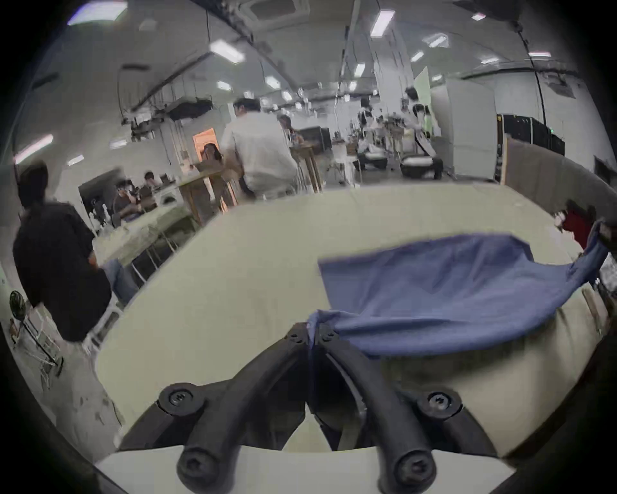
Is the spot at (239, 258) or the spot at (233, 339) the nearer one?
The spot at (233, 339).

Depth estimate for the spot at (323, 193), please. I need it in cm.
96.1 centimetres.

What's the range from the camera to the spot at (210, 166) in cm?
202.1 centimetres.

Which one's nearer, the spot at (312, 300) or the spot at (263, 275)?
The spot at (312, 300).

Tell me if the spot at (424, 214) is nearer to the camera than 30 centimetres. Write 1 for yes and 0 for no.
0

